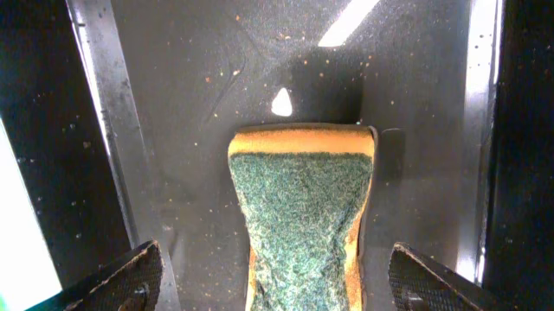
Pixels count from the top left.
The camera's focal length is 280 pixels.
need the TCP aimed at the sponge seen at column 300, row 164, camera frame up or down? Answer: Up.
Where is the sponge left-right relative to the gripper fingers, and how far? Answer: 1 cm right.
